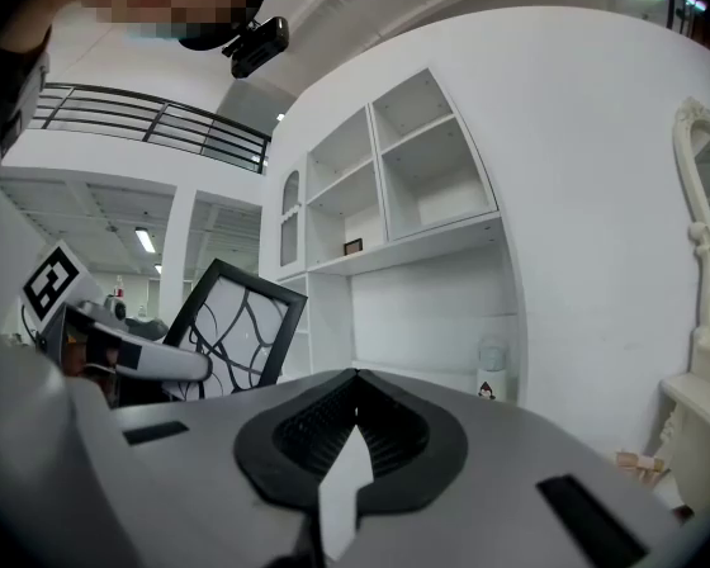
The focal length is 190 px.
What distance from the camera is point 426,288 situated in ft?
2.263

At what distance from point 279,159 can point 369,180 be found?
1.785 metres

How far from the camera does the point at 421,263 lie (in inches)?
27.85

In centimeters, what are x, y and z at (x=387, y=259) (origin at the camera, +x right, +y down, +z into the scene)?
(11.3, -8.6, 65.6)

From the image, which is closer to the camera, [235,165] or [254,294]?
[254,294]

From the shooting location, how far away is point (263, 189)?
6.828 ft

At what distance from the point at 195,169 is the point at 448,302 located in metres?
2.538

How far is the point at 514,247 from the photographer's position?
30.7cm

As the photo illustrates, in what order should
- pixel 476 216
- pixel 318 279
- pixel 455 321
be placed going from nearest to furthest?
pixel 476 216, pixel 455 321, pixel 318 279

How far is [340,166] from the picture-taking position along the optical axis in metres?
0.971

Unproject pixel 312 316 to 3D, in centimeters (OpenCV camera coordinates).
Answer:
(-17.3, 13.2, 76.6)

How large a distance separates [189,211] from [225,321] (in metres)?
2.134

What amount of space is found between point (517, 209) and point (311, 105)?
210.8 centimetres

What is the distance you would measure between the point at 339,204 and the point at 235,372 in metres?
0.825

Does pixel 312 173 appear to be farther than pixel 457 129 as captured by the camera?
Yes

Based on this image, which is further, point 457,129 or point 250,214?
point 250,214

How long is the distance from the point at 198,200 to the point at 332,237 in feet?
6.559

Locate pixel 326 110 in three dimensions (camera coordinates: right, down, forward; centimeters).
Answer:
(-24.6, -143.4, 124.7)

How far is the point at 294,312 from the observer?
0.642 feet

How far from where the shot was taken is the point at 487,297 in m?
0.542

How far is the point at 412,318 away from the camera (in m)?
0.723

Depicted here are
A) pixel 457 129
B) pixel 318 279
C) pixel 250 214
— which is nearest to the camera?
pixel 457 129

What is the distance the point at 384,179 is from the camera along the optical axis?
0.532 metres
